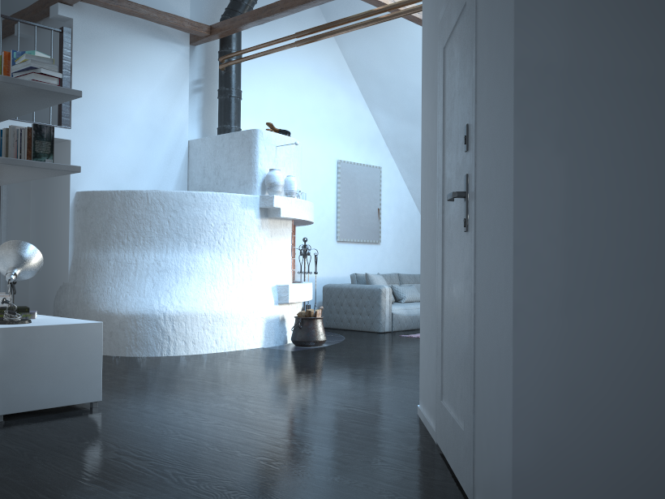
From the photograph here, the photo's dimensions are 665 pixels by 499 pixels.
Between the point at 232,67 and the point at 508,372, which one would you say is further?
the point at 232,67

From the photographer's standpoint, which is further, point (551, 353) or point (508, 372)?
point (508, 372)

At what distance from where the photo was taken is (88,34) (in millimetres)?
7605

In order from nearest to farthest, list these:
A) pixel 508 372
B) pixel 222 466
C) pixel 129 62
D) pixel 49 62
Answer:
pixel 508 372, pixel 222 466, pixel 49 62, pixel 129 62

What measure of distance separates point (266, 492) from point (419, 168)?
8991 mm

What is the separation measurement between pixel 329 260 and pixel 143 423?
260 inches

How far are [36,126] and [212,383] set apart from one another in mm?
2128

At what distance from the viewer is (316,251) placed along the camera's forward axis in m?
10.2

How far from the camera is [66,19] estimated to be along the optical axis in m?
7.50

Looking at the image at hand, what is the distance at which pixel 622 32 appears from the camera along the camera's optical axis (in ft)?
5.80

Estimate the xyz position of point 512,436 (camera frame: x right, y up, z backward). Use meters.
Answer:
(0.49, -0.51, -1.96)

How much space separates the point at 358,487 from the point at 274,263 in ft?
16.9

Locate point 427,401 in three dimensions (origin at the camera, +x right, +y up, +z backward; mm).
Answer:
(509, -809, -3816)

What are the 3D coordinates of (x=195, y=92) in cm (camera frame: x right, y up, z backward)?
(-165, 190, -876)

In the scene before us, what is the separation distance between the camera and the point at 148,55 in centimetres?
811

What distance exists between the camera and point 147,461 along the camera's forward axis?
3152mm

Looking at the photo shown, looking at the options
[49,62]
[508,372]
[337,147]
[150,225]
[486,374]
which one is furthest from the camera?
[337,147]

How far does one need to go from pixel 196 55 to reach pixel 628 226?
25.5ft

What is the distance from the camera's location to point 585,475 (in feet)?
5.93

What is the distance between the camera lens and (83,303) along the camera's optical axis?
7.09m

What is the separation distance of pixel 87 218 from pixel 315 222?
3.60 metres

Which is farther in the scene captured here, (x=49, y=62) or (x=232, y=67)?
(x=232, y=67)

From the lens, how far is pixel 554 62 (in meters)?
1.90
